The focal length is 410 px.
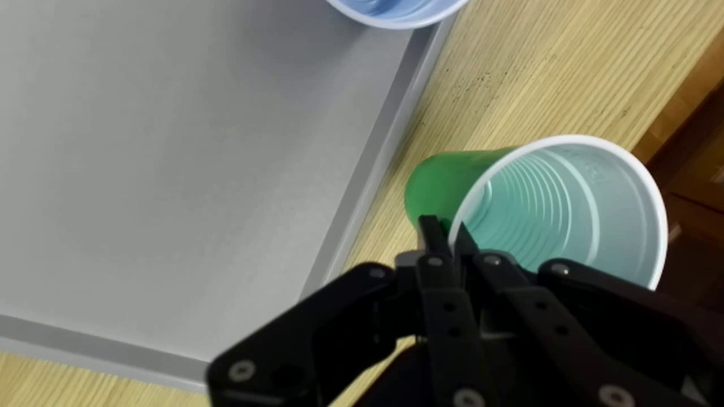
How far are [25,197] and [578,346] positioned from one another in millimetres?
357

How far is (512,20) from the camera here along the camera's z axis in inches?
11.85

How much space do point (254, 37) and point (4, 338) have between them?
0.978ft

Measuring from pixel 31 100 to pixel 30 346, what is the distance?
19.1 centimetres

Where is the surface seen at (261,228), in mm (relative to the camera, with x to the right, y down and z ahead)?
(-82, 23, 324)

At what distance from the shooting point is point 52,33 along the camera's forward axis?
0.863 feet

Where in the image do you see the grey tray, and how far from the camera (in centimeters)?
(169, 169), 30.1 centimeters

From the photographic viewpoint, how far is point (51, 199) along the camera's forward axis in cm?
29.7

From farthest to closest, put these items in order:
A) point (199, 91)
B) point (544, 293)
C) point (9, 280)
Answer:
point (9, 280), point (199, 91), point (544, 293)

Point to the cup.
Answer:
(447, 175)

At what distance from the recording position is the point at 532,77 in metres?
0.317

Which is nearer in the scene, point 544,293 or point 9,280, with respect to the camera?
point 544,293

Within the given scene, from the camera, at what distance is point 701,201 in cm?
99.0

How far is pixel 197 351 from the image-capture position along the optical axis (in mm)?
354

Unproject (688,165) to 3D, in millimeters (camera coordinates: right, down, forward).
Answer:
(838, -86, 1072)

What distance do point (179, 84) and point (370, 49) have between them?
0.441 ft

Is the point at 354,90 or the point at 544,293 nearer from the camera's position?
the point at 544,293

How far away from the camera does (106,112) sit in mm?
283

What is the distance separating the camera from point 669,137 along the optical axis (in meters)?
1.171
